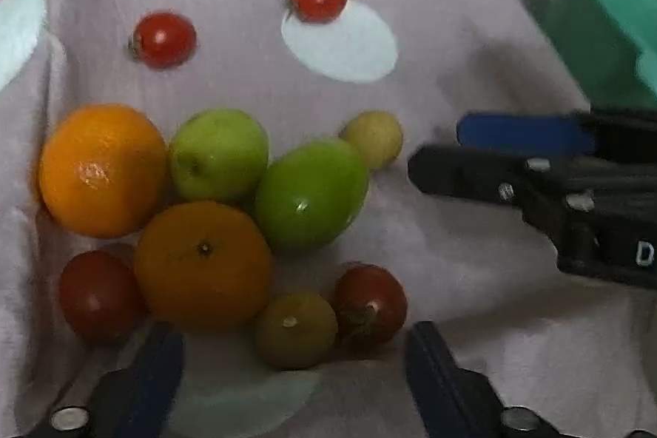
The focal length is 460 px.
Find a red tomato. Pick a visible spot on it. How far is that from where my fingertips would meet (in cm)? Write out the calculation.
Where the fingertips would meet: pixel (294, 329), depth ≈ 13.1 cm
Red tomato: pixel (371, 305), depth ≈ 14.5 cm
Ahead = object depth - fingertip depth = 14.5 - 13.1 = 1.4 cm
Right of the fingertips ≈ 2.5 cm
Down from the fingertips ≈ -0.4 cm
Total distance = √(ahead² + right² + down²) = √(1.4² + 2.5² + (-0.4)²) = 2.9 cm
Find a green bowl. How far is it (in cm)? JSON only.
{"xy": [633, 51], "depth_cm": 20.5}
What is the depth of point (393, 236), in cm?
18.7
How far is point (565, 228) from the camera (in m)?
0.096
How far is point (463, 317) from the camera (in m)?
0.175
